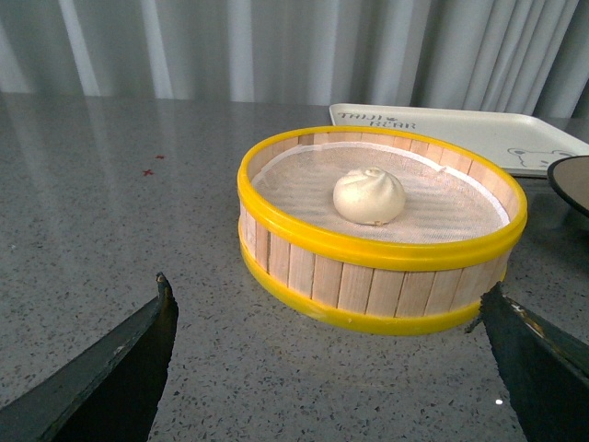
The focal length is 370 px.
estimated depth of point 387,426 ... 7.2 in
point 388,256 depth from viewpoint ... 8.0 in
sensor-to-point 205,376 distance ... 8.0 in
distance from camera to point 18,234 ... 12.2 in
